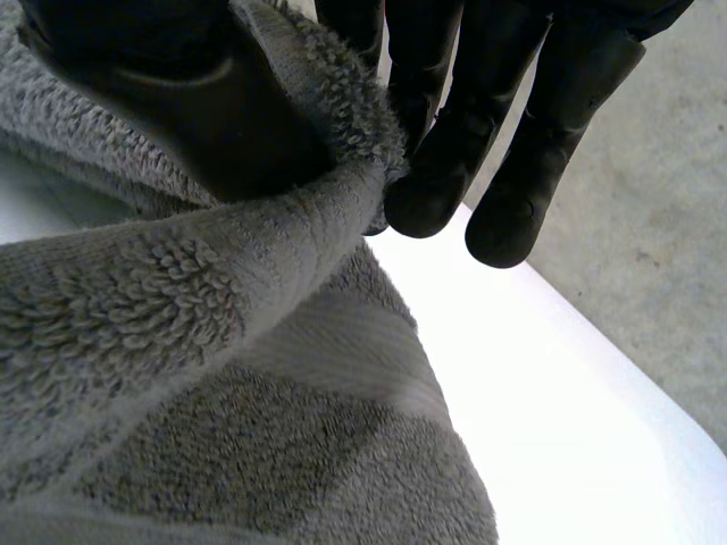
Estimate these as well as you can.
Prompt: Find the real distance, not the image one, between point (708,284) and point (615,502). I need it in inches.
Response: 14.8 inches

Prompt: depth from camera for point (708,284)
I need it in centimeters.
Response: 53.8 centimeters

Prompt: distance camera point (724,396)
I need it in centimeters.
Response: 55.4 centimeters

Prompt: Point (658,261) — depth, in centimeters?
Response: 55.9 centimeters

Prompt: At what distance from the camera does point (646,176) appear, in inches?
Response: 21.5 inches

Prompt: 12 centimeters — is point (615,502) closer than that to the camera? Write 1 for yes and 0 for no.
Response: 0

